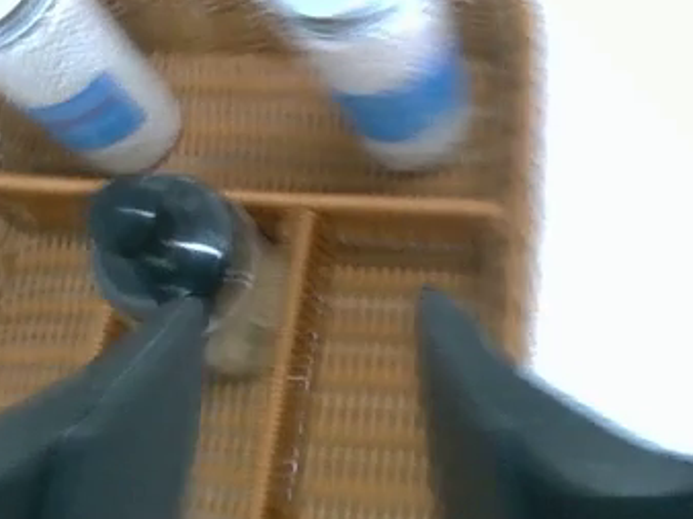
Compared with the shaker at (165, 247), is the spot at pixel (476, 177) farther from the camera?
Yes.
Compared with the spot at pixel (44, 491), is the spot at pixel (425, 175) farther from the camera?
Yes.
Compared with the spot at pixel (93, 9), is the spot at pixel (595, 454) farther from the camera?
No.
Quick one: depth of the spot at pixel (665, 321), in metres? Leave out the unit.
0.369
What's the z-distance of the spot at pixel (318, 478) from the camera, in metres? Leave out the unit.
0.368
Estimate, in the real 3D scene, the distance from the shaker at (165, 247) to the spot at pixel (595, 454). (in metres) Leave out the unit.
0.228
